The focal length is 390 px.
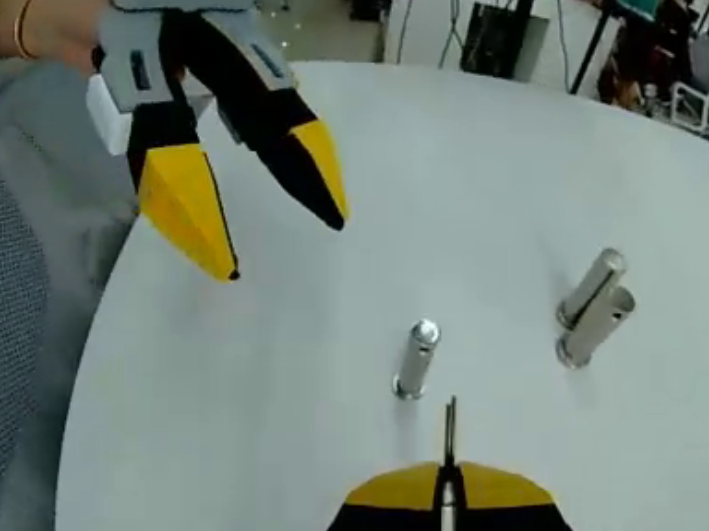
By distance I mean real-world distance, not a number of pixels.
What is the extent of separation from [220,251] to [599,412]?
23.1 centimetres

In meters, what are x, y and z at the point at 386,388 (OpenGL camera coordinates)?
(0.017, -0.069, -0.214)

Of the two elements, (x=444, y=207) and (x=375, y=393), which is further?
(x=444, y=207)

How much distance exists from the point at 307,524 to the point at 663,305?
12.45 inches

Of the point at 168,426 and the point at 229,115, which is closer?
the point at 229,115

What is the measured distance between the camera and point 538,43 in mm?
1660

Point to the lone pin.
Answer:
[418, 360]

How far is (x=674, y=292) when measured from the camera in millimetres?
263

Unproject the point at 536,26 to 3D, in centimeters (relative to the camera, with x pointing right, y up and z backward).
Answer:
(87.0, 127.8, -160.3)

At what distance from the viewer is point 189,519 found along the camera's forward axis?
162mm

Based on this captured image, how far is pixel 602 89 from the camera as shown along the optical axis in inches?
67.98

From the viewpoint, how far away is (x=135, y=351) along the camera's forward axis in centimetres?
22.3

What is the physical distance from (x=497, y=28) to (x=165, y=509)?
250.1cm

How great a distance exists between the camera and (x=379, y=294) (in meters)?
0.256

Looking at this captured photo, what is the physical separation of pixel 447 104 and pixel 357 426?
38.8cm

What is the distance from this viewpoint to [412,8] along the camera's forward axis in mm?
1653

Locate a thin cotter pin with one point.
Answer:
(451, 426)

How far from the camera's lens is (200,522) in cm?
16.1
